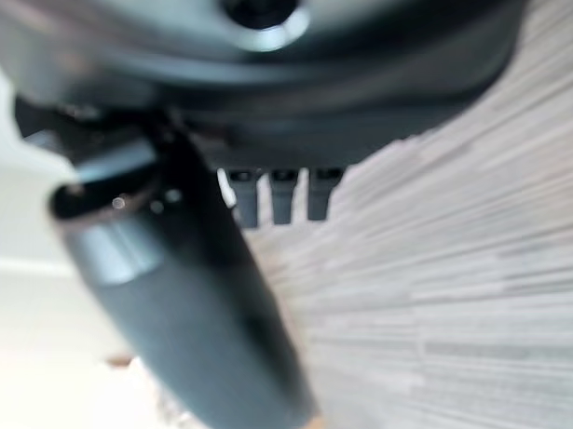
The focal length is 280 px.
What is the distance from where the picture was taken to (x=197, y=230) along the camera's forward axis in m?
0.07

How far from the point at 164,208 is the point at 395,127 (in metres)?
0.06

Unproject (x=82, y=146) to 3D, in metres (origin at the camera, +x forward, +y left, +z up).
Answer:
(0.061, 0.044, 0.015)

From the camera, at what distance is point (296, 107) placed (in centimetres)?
5.9

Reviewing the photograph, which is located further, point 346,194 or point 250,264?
point 346,194

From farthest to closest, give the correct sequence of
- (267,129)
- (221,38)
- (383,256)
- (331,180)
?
(383,256) → (331,180) → (267,129) → (221,38)

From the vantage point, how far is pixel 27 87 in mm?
56

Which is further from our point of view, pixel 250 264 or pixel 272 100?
pixel 250 264

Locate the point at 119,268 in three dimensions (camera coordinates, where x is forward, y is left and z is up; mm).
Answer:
(60, 36, -12)

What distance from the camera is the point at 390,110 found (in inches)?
2.42

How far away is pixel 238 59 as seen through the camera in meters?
0.05

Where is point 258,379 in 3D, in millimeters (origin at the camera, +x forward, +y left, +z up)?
(81, 8, -49)

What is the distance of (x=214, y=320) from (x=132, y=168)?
4.1cm

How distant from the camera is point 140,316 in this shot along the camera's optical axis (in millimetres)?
65

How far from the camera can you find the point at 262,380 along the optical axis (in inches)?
3.20

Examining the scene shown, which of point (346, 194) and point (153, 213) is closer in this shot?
point (153, 213)

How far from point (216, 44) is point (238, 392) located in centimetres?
8.6

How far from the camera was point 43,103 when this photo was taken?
61 millimetres

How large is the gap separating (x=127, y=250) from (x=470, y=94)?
0.08 m

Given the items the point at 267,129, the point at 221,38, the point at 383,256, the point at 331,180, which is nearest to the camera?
the point at 221,38

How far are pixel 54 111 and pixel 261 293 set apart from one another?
0.07 m

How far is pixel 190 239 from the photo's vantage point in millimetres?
65
